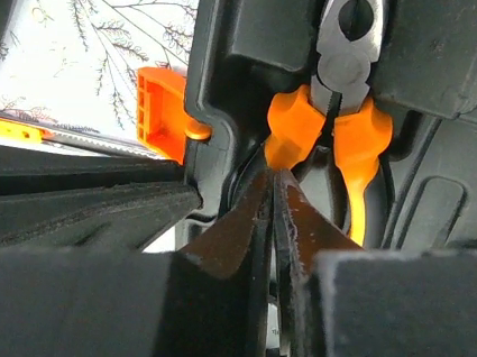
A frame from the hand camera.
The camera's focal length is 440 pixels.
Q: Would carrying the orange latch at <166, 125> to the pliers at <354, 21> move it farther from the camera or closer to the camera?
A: Closer
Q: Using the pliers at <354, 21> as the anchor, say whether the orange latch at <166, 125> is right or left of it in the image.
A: Left
